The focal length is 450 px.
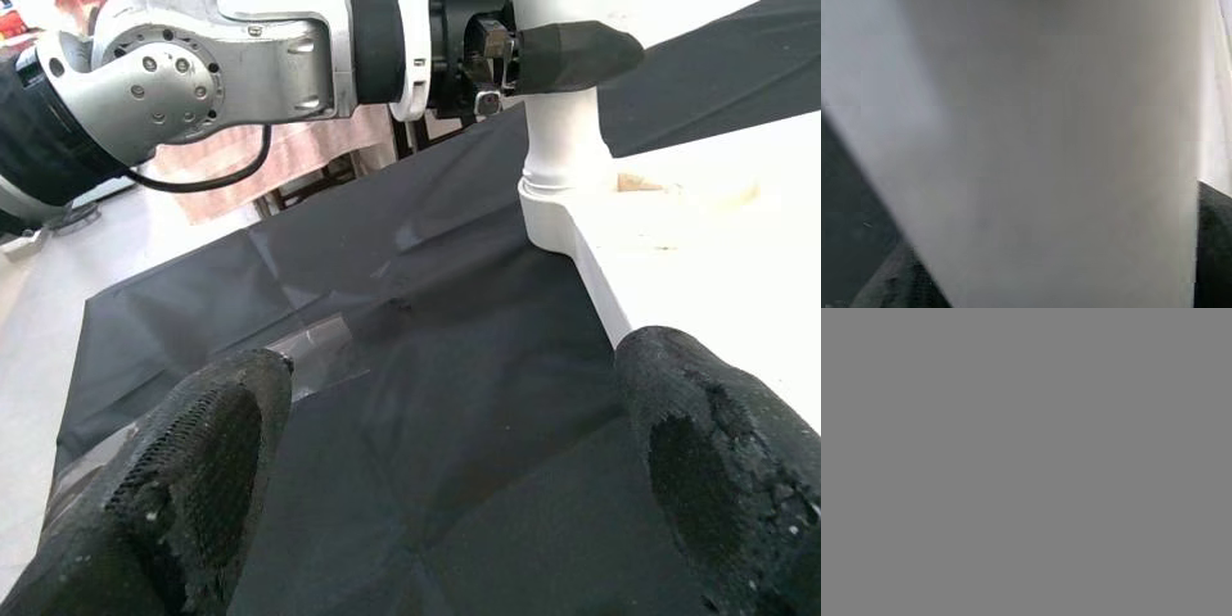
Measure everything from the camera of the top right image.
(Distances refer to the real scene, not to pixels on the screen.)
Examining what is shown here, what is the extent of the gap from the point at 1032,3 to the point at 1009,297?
0.119 feet

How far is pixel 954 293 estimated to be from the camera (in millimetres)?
63

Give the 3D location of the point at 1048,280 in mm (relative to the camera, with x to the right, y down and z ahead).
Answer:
(3, 16, 56)

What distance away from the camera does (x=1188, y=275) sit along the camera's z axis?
0.06 m

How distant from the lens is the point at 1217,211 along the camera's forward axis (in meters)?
0.07

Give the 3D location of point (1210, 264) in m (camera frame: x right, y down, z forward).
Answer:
(0.027, 0.016, 0.065)

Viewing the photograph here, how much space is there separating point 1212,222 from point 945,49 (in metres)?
0.05

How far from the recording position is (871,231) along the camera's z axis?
0.34 metres

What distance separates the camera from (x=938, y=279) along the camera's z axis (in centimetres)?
6.4

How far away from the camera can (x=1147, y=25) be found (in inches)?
2.20

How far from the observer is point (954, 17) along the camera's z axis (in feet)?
0.17

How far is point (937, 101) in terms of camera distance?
2.25 inches

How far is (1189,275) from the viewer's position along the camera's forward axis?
0.06m

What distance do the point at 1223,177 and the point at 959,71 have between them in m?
0.28

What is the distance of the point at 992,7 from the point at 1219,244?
0.152ft

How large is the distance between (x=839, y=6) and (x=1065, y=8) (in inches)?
1.04

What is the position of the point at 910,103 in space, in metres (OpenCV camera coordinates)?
(-0.015, -0.006, 0.058)
